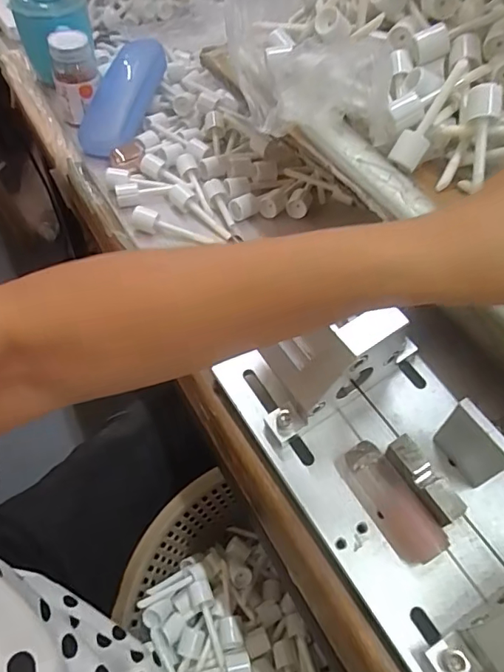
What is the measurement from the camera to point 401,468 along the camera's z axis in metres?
0.27

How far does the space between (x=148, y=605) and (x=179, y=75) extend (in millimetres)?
561

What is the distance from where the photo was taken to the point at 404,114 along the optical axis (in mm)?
327

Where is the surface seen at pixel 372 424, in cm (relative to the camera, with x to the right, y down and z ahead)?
(7.7, 5.7, 31.2)

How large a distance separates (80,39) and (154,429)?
1.309 ft

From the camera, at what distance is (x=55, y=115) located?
0.56 meters

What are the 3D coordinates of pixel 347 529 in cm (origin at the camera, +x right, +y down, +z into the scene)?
(5.5, 11.2, 28.3)

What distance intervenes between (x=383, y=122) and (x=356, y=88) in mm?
34

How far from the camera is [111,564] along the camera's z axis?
44.9 centimetres

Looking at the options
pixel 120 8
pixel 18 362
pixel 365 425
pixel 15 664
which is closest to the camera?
pixel 15 664

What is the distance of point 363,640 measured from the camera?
0.26 meters

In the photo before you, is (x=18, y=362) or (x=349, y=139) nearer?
(x=18, y=362)

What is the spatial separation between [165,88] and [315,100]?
284 millimetres

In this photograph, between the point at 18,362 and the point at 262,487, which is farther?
the point at 262,487

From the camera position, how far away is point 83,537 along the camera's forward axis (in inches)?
17.69

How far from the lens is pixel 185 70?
565 mm

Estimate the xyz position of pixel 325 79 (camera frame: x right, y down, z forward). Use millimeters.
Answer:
(51, -179, 340)

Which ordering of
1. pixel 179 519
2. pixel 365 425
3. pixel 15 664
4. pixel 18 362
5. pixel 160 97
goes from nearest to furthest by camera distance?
pixel 15 664
pixel 18 362
pixel 365 425
pixel 179 519
pixel 160 97

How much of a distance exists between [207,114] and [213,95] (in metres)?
0.03

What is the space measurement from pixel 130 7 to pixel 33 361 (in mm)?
627

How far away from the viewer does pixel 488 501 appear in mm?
283

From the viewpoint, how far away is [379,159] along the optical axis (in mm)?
334

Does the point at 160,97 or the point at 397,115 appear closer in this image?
the point at 397,115
